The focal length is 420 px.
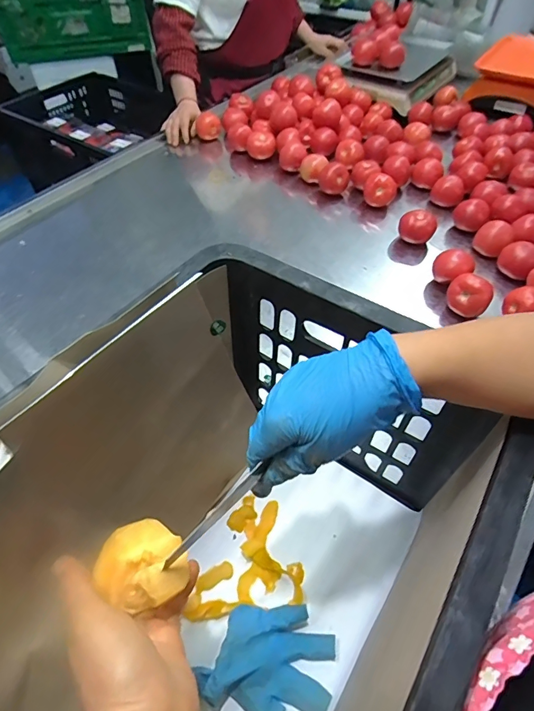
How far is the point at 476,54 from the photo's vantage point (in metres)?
1.267

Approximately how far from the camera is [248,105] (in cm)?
111.3

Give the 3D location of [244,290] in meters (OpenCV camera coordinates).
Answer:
(-0.024, -0.069, 0.444)

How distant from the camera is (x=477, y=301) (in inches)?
26.26

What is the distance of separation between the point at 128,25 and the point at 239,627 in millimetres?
2176

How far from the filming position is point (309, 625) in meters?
0.430

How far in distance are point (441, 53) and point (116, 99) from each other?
106.7cm

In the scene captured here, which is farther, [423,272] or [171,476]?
[423,272]

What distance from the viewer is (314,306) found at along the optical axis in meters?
0.398

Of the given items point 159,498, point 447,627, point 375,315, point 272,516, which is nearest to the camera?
point 447,627

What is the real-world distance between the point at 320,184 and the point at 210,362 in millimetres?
669

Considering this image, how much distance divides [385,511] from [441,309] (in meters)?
0.384

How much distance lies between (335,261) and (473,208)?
0.281 meters

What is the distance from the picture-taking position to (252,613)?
0.417 metres

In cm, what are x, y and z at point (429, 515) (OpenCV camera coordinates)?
(15.6, 15.4, 40.4)

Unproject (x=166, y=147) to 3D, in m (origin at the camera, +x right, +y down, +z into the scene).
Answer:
(-0.256, -0.534, 1.080)

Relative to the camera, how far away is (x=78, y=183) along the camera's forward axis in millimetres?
990

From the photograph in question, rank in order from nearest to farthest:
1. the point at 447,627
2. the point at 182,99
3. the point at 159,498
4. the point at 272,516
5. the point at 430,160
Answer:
the point at 447,627, the point at 159,498, the point at 272,516, the point at 430,160, the point at 182,99

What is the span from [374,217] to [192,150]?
1.750 ft

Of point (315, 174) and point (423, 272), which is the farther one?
point (315, 174)

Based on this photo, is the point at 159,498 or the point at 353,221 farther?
the point at 353,221

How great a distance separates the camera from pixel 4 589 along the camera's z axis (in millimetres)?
269

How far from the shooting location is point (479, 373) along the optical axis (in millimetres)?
267
